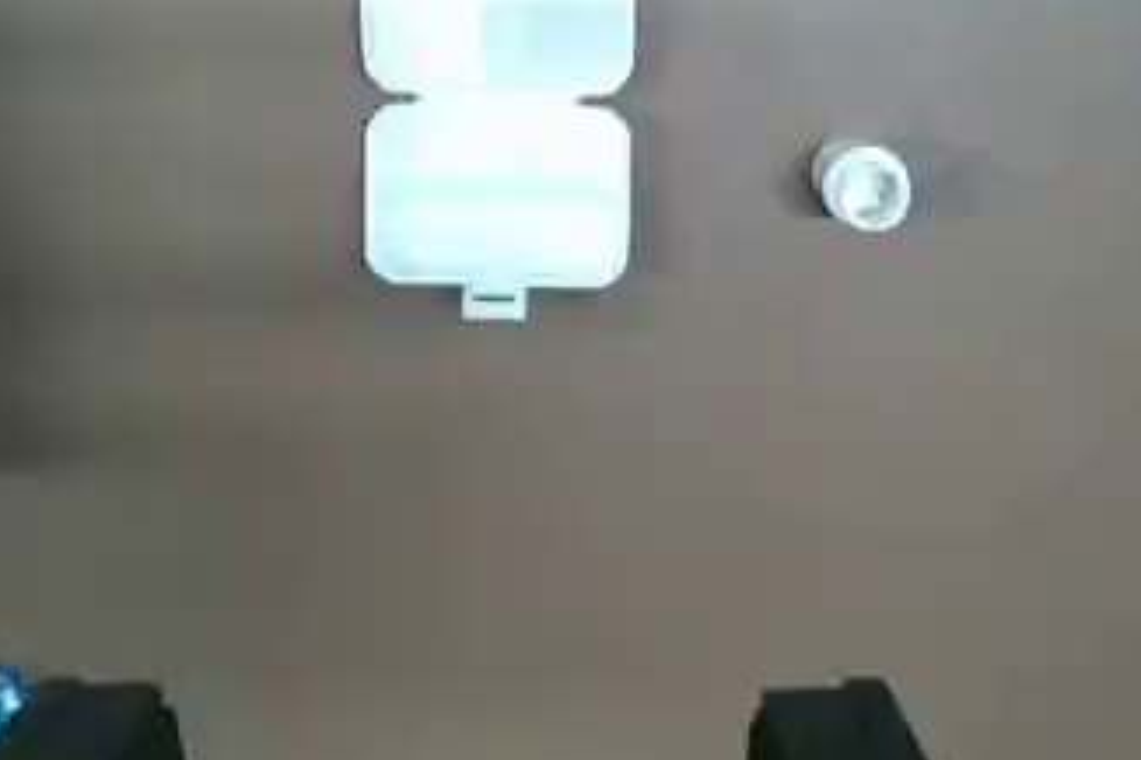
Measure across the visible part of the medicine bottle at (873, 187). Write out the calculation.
Real size ~ 4.1 cm
Endpoints: (809, 171), (911, 197)
Size in pixels = sqrt((911 - 809)**2 + (197 - 171)**2) = 105 px
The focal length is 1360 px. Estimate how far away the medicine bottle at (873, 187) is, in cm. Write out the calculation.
Distance = focal length * real size / size in pixels = 1360 * 4.1 / 105 = 53.1 cm
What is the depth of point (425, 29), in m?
0.550
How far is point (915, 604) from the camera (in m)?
0.628
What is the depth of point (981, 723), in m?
0.645
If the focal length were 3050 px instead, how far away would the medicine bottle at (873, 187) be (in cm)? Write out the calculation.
Distance = focal length * real size / size in pixels = 3050 * 4.1 / 105 = 119.1 cm
